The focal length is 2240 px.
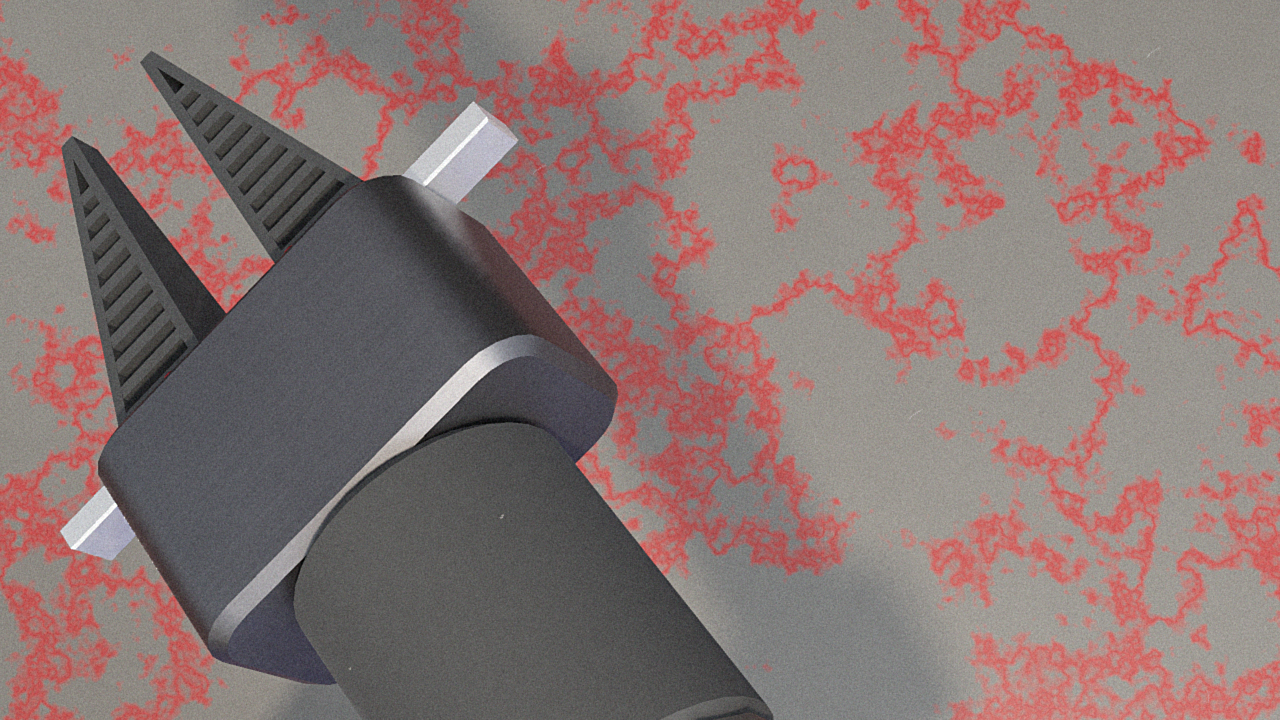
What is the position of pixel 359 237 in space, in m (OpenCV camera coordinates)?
(-0.052, -0.023, 0.413)

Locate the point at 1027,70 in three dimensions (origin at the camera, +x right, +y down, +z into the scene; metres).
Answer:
(0.290, -0.217, 1.677)

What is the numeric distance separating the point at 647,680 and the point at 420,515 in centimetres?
5.1

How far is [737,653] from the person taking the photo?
1.593m

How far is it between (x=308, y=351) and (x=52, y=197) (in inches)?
51.61

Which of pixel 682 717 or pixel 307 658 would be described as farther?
pixel 307 658

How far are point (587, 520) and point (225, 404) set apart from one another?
0.245ft

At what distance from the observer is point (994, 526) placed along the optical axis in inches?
63.39

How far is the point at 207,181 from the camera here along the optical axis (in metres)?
1.663

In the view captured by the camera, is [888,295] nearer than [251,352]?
No

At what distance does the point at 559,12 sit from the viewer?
168.8 centimetres

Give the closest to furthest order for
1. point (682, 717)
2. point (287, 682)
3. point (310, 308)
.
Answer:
point (682, 717) → point (310, 308) → point (287, 682)

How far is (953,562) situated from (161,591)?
22.34 inches

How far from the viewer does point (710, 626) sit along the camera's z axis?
1597 millimetres

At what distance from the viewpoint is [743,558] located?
160.6cm

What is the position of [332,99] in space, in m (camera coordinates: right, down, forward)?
(-0.230, -0.195, 1.675)

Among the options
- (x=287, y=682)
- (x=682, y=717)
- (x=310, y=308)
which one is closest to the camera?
(x=682, y=717)

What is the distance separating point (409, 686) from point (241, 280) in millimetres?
1300

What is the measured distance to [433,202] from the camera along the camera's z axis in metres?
0.424

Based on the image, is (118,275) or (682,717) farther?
(118,275)

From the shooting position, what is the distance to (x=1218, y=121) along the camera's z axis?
1668 millimetres

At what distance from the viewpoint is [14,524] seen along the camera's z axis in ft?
5.294
